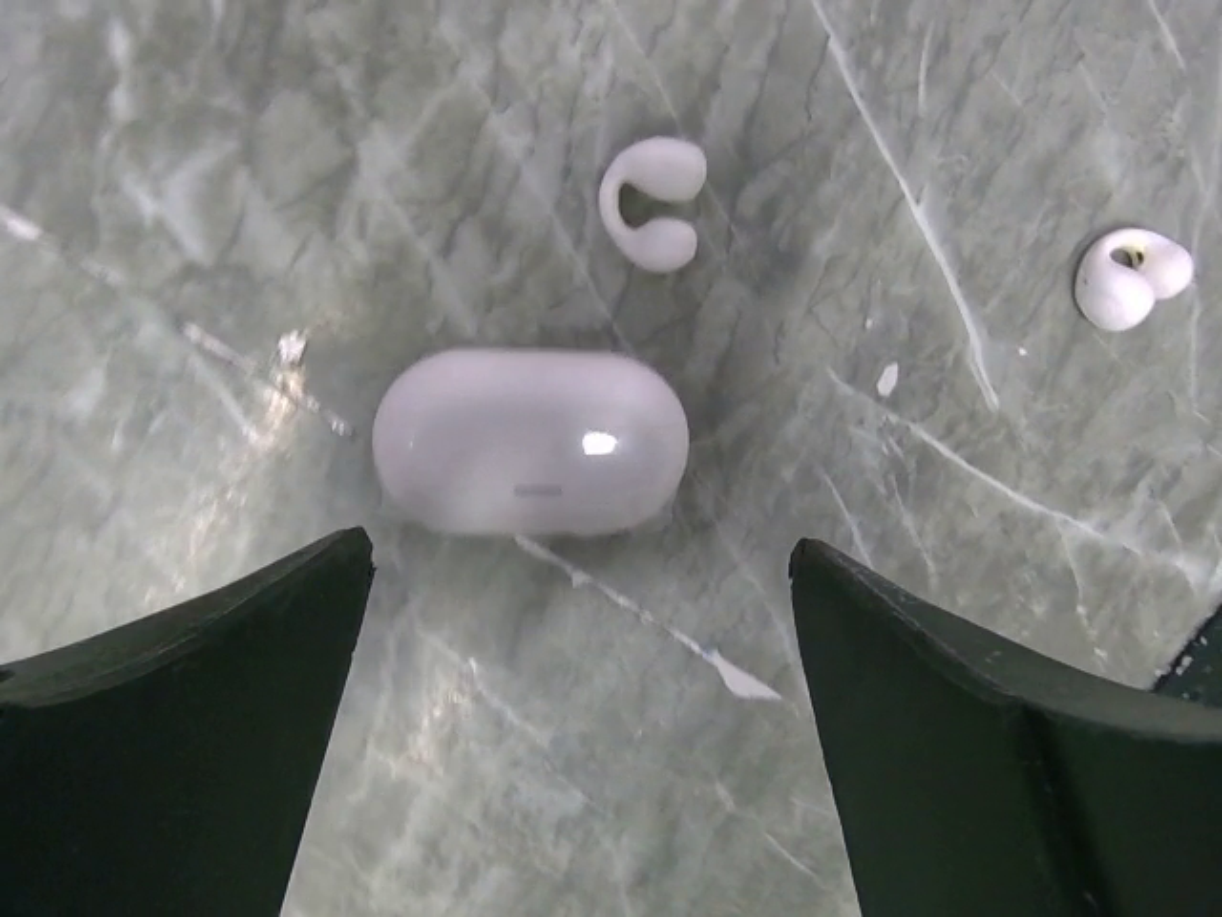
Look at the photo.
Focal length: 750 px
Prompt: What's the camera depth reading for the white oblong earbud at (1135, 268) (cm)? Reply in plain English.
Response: About 18.9 cm from the camera.

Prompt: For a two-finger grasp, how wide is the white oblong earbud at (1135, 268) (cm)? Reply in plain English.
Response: 2.8 cm or so.

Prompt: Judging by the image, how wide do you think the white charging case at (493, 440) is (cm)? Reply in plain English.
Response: Around 3.9 cm across.

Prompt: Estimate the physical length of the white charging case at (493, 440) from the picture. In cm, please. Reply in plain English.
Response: I make the white charging case at (493, 440) about 6.8 cm.

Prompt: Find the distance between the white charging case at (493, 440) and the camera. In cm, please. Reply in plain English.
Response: Its depth is about 15.2 cm.

